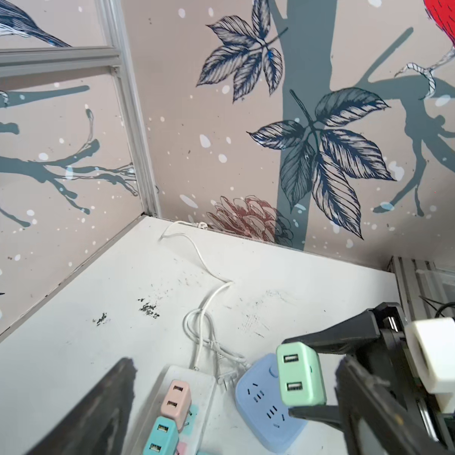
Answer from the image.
If someone looks at a mirrored copy of this photo, which side, right or left, should they search for the teal plug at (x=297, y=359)?
Answer:
left
Which direction word would mislead someone about where the blue socket block at (x=277, y=429) is relative to the power strip, left or right?
Answer:
left
Is the teal plug closer to the left or right edge of the photo?
Answer:
right
If a robot correctly reported which side of the blue socket block at (x=277, y=429) the power strip is on, what did it report, right or left?
Answer:
left
With only the camera's flash as light, would the power strip receive less flash light than the teal plug?
Answer:
yes
Using top-left origin pixel coordinates, which of the teal plug or the blue socket block at (x=277, y=429) has the maximum vertical coordinate?
Answer:
the blue socket block
